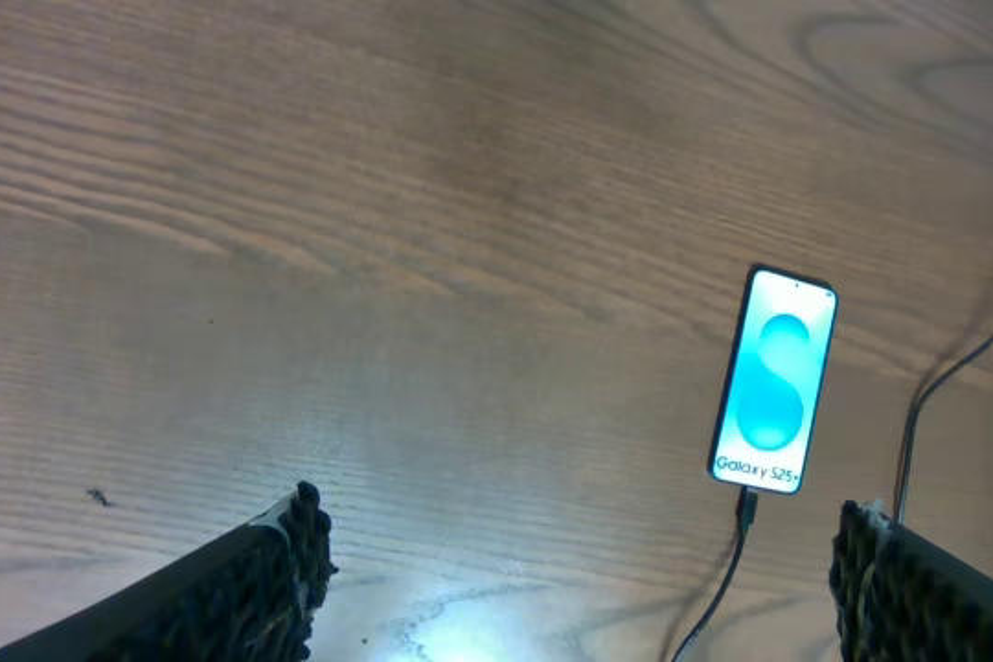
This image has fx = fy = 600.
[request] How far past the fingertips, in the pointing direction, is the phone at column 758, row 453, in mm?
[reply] 284
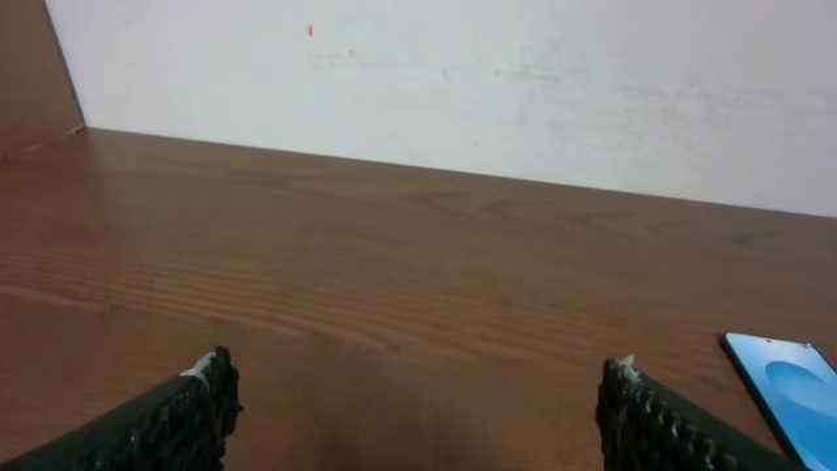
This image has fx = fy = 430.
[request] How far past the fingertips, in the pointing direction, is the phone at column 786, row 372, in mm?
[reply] 175
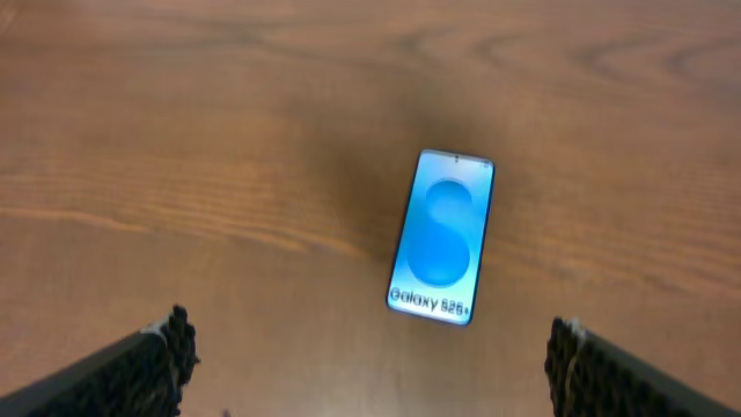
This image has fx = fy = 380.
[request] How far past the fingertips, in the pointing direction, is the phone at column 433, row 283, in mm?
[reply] 195
